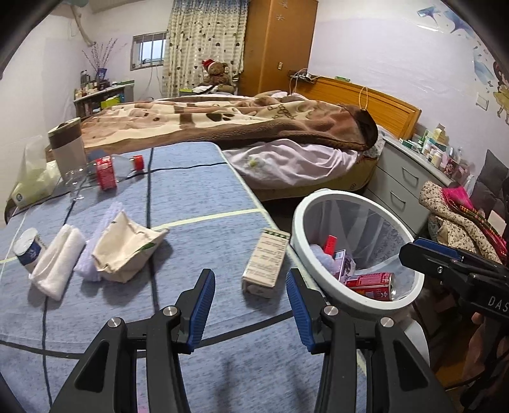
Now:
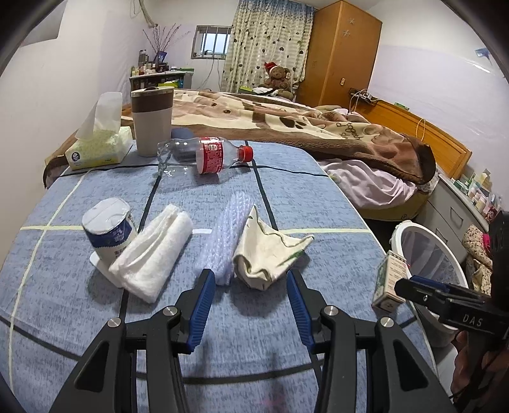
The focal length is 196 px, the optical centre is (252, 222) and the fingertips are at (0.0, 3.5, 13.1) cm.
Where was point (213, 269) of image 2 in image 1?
[81, 269]
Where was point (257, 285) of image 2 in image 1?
[114, 278]
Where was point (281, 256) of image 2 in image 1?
[132, 251]
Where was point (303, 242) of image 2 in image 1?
[158, 236]
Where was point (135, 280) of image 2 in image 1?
[44, 284]
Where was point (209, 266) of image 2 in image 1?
[80, 267]
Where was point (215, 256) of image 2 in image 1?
[84, 259]
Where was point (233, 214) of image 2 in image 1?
[103, 223]
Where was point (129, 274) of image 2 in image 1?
[41, 281]
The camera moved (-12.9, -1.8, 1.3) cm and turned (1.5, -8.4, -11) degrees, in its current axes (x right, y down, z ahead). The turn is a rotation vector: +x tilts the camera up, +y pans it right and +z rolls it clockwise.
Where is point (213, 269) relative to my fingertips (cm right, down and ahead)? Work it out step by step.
Same point in image 1: (81, 269)
Lens distortion: too large to triangulate
Depth ≈ 15.4 cm
Right of the camera ≈ -3.2 cm
Down from the camera ≈ 3.8 cm
Offset = (right, down, depth) − fingertips = (-3.2, 3.8, 15.4) − (0.0, 3.5, 13.1) = (-3.2, 0.3, 2.3) cm
Is that point where the fingertips would close? no
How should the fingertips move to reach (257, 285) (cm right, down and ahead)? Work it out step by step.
Same point in image 1: (114, 278)
Lens distortion: too large to triangulate
Depth ≈ 15.8 cm
Right of the camera ≈ 0.5 cm
Down from the camera ≈ 5.2 cm
Offset = (right, down, depth) − fingertips = (0.5, 5.2, 15.8) − (0.0, 3.5, 13.1) = (0.5, 1.7, 2.7) cm
Is that point where the fingertips would close? no
